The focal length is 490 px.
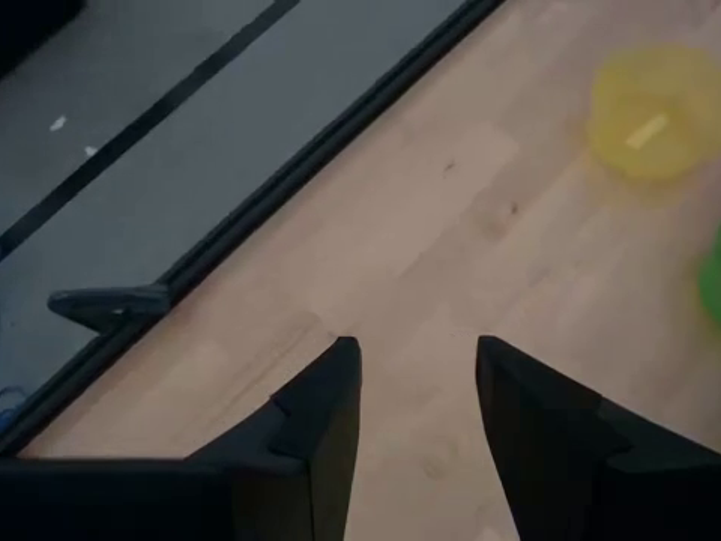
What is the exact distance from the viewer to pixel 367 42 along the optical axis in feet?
4.87

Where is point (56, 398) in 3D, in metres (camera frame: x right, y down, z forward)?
(-0.245, 0.104, 0.398)

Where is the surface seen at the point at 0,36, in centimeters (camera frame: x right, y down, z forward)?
(-114.3, -74.4, 158.5)

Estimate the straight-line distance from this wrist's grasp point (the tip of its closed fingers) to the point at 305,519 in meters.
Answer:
0.06

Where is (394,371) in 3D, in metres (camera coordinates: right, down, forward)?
(0.027, 0.080, 0.381)

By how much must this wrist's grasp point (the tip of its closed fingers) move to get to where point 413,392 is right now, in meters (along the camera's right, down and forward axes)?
(0.027, 0.074, 0.264)

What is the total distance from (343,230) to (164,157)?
117.3cm

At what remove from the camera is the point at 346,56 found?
147.4cm

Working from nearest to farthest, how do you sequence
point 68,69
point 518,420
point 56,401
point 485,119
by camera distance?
point 518,420
point 56,401
point 485,119
point 68,69

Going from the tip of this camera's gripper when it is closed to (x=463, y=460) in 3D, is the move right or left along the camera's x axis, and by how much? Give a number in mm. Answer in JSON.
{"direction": "right", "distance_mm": 61}

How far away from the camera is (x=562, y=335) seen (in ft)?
1.22

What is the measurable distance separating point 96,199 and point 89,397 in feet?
3.83

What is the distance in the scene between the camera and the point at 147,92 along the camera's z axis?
152.8cm

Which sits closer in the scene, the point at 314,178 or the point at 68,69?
the point at 314,178

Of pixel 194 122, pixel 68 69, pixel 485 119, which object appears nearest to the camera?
pixel 485 119

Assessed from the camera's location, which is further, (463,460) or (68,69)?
(68,69)

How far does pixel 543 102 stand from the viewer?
0.46 metres

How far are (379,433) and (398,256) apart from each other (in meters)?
0.15

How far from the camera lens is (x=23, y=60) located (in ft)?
5.45

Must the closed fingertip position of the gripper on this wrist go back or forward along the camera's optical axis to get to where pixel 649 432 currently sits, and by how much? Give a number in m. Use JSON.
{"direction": "back", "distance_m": 0.046}

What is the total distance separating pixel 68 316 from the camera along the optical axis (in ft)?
1.38

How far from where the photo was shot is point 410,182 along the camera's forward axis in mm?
443

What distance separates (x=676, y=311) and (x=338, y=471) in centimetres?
38.3

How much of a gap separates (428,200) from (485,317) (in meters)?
0.12

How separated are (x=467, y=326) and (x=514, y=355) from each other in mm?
298

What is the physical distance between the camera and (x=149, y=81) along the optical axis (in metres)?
1.54

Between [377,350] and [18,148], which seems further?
[18,148]
